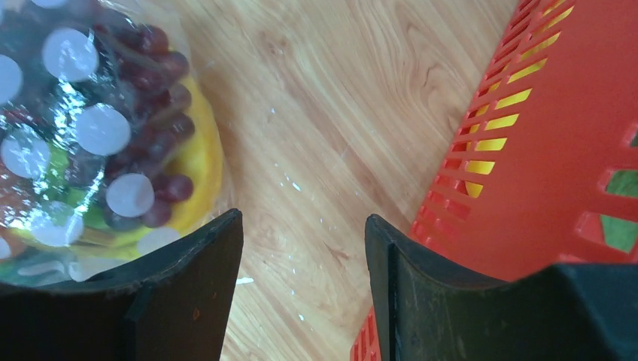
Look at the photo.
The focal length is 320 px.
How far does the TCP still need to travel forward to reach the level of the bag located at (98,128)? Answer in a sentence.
I'd say 4.8 centimeters.
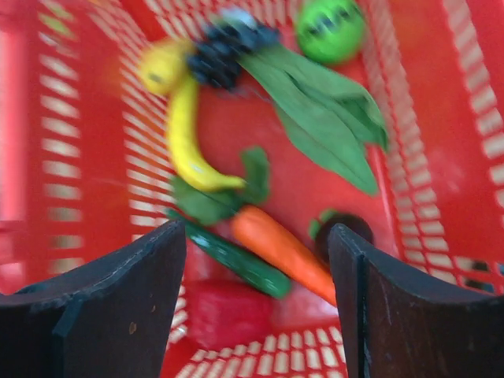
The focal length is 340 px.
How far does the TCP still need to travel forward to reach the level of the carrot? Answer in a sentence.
I'd say 10.1 centimeters.
